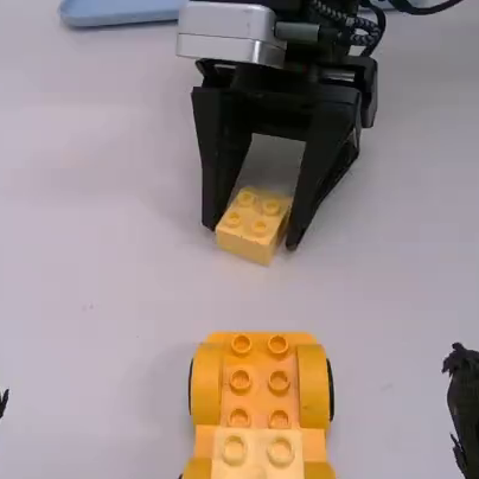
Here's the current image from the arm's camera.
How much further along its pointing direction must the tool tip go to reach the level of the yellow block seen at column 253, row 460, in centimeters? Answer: About 3.6 centimeters
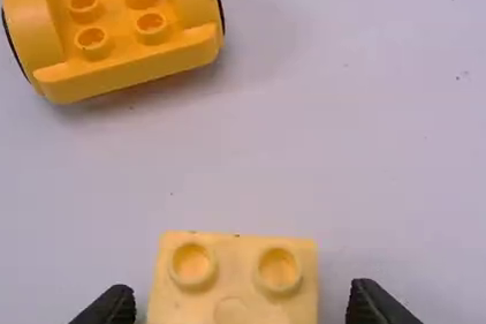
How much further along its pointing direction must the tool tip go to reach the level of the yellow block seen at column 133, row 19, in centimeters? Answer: About 6.0 centimeters
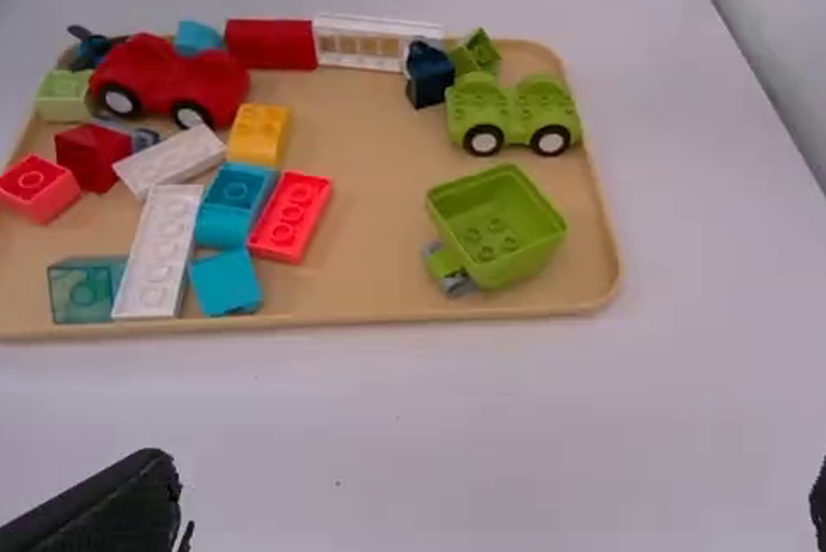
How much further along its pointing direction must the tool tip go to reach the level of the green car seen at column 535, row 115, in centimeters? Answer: About 39.7 centimeters
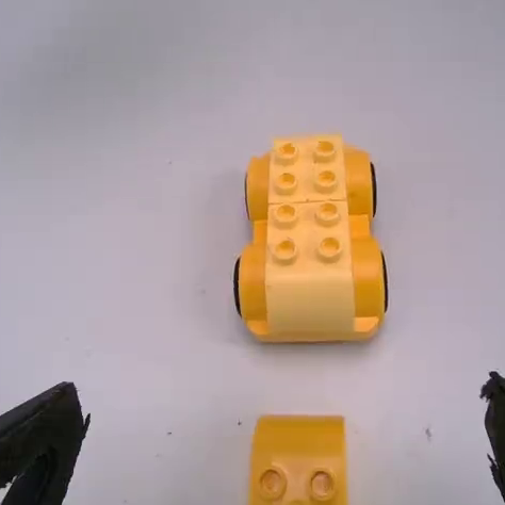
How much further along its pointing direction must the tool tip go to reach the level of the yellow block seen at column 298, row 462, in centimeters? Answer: About 2.0 centimeters
